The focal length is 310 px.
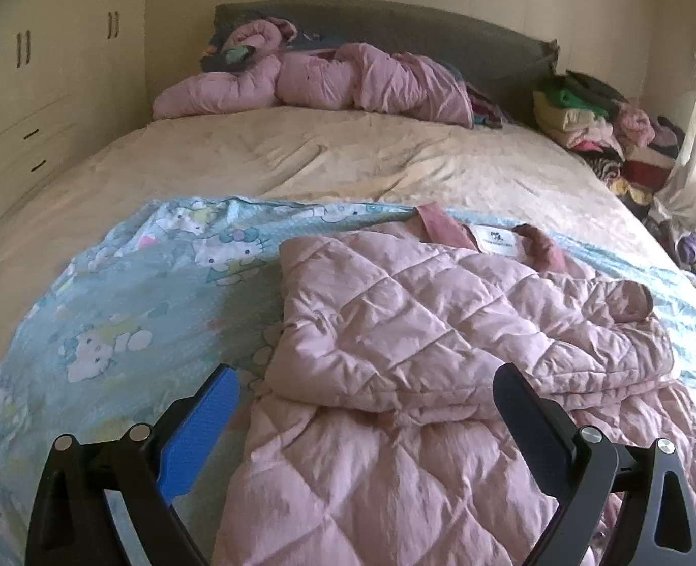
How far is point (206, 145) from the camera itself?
2.465 ft

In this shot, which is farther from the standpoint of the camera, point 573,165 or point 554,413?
point 573,165

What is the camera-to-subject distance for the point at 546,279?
0.921 feet

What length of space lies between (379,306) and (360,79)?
3.558 ft

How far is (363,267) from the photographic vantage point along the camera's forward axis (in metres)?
0.274

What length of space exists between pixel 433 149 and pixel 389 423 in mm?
760

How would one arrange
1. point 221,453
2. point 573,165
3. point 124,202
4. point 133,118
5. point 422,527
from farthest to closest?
point 133,118
point 573,165
point 124,202
point 221,453
point 422,527

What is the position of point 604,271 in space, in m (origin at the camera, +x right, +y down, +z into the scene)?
(0.455, -0.021, 0.416)

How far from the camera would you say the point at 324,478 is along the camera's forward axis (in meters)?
0.173

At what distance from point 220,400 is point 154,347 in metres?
0.235

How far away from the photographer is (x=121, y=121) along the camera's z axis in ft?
5.227

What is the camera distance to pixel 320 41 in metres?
1.168

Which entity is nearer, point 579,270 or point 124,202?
point 579,270

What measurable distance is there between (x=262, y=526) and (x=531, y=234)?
48.5cm

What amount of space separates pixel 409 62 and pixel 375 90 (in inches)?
8.00

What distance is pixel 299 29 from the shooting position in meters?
1.102

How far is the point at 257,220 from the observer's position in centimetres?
44.5

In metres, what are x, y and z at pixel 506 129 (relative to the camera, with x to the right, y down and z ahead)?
(0.732, -0.720, 1.192)

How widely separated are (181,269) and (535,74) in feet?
6.638

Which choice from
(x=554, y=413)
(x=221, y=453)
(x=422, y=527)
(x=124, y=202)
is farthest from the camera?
(x=124, y=202)

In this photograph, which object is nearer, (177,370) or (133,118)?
(177,370)

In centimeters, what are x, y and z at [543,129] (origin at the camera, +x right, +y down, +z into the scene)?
(109.0, -86.9, 134.6)

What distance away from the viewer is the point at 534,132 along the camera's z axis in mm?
1299
